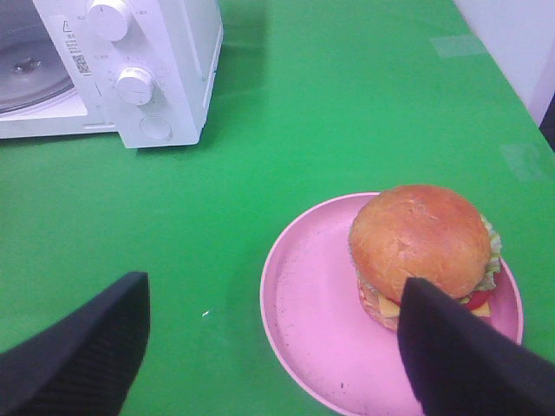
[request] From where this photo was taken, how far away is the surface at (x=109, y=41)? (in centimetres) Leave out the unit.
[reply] 43.0
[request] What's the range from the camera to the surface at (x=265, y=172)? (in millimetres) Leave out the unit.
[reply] 502
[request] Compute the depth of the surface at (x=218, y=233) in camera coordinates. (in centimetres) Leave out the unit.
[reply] 44.9
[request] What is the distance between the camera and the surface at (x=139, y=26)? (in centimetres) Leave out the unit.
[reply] 42.1
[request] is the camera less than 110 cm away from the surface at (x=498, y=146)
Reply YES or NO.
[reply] YES
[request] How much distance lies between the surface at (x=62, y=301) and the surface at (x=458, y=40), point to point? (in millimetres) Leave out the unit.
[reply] 610
